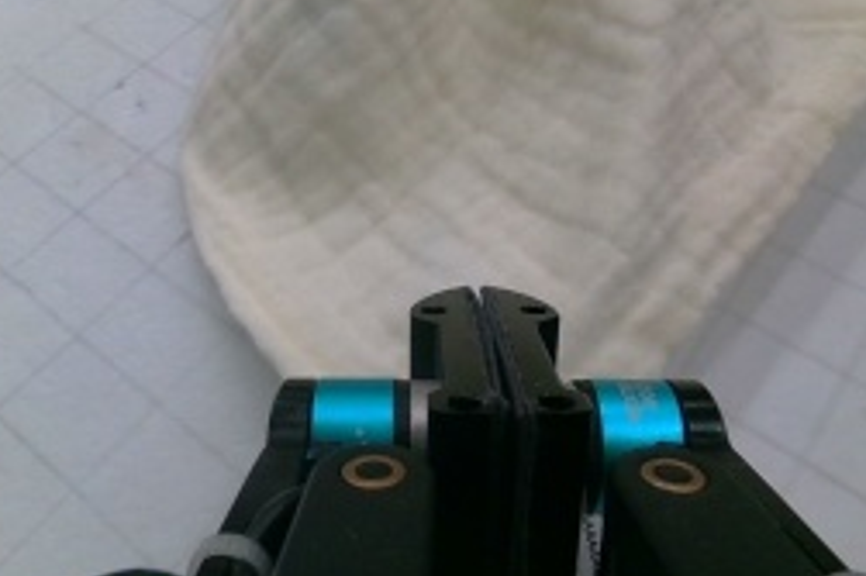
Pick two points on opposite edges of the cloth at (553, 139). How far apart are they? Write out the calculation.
True span ≈ 13.9 cm
Endpoints: (188, 139), (833, 139)
Apparent span = 833 - 188 = 645 px
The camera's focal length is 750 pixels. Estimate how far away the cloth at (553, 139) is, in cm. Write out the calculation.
Depth = focal length * true span / apparent span = 750 * 13.9 / 645 = 16.2 cm
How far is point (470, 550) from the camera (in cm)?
8.1
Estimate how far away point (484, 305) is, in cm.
10.9
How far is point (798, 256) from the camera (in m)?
0.148
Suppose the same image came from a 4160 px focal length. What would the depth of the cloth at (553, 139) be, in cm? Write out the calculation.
Depth = focal length * true span / apparent span = 4160 * 13.9 / 645 = 89.6 cm
